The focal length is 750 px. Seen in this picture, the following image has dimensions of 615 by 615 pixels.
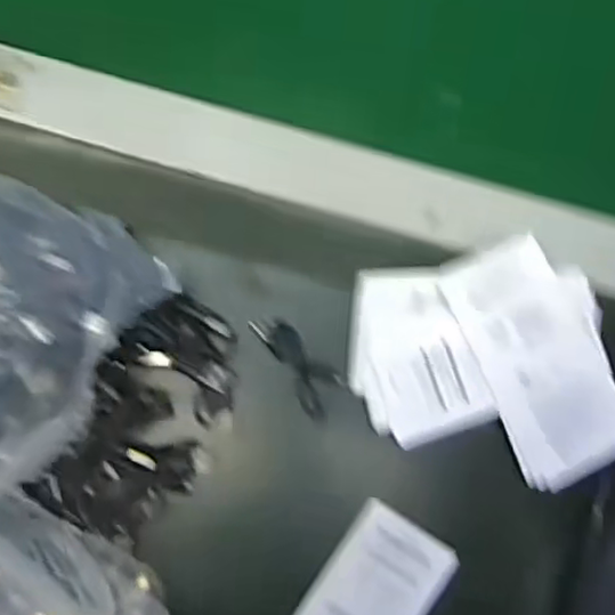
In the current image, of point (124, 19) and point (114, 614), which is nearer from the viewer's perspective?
point (114, 614)

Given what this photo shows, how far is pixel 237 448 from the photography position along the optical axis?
2.103ft

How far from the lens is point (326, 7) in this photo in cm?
78.9

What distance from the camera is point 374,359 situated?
401 mm

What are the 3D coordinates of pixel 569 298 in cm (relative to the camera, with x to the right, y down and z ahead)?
(14.0, -0.4, 40.5)

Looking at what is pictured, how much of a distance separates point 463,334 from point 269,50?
49.9cm

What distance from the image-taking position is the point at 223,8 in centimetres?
77.3

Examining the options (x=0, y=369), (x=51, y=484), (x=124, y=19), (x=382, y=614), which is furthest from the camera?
(x=124, y=19)

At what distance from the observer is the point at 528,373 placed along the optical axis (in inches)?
15.80

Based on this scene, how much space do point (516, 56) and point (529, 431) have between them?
47.6cm

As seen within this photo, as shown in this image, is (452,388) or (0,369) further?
(452,388)

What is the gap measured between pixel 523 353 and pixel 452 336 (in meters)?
0.038

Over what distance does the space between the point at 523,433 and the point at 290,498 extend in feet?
0.993

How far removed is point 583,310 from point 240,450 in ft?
1.099

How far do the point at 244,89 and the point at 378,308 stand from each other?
1.555ft

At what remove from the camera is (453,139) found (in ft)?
2.611

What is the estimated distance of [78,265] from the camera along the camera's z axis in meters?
0.347

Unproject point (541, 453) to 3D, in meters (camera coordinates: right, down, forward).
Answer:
(0.124, 0.078, 0.396)

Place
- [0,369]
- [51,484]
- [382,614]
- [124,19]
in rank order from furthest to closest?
[124,19]
[382,614]
[51,484]
[0,369]

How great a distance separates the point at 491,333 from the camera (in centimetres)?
40.2

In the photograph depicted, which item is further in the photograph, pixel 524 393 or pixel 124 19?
pixel 124 19

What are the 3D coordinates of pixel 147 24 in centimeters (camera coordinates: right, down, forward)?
(-15.5, -27.4, 75.5)

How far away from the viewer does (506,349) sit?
0.401 m
